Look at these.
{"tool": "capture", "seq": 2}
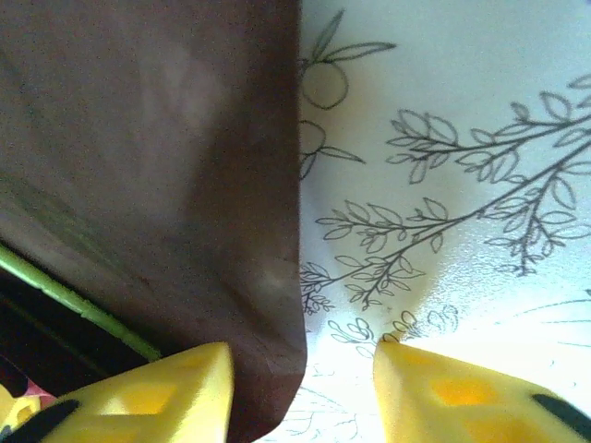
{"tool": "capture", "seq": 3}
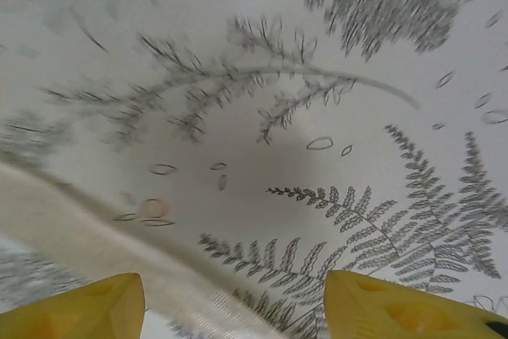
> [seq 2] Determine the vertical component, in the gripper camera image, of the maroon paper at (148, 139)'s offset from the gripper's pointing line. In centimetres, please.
Just 5.7cm up.
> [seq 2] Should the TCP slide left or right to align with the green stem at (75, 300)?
From what I can see, left.
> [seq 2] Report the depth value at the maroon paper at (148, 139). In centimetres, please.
Around 6.8cm.
